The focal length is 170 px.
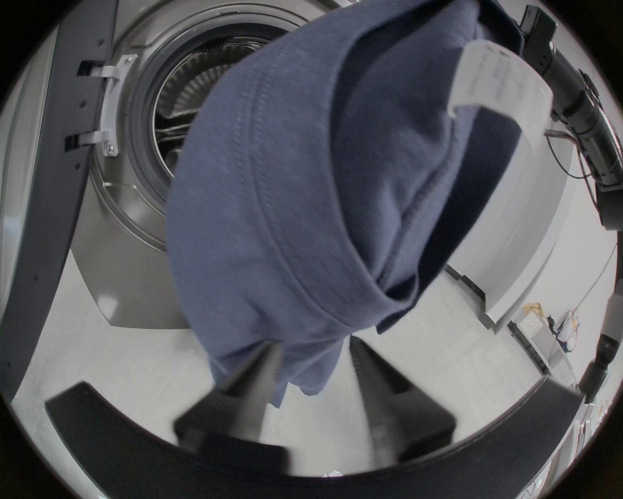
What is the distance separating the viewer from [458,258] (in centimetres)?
173.6

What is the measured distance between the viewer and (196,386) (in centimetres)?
25.5

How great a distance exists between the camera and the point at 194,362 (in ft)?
0.968

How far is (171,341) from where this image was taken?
30.3 centimetres

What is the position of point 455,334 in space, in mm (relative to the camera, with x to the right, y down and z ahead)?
(878, 519, 751)

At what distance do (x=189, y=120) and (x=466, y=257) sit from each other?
2.685 metres

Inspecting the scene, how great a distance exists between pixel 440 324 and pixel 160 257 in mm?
1247

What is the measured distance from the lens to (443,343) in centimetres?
65.6

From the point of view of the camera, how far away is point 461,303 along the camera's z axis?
46.42 inches

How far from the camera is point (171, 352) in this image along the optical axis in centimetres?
28.4

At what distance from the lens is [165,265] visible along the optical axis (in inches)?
9.06

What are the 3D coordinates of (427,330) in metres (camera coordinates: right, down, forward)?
(0.602, 0.419, 0.707)

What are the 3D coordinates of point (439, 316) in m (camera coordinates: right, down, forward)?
(0.823, 0.428, 0.868)

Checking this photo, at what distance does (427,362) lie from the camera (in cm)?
52.9
